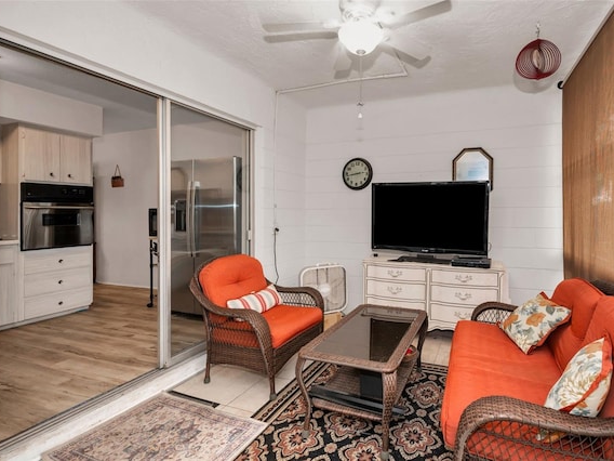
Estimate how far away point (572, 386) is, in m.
1.381
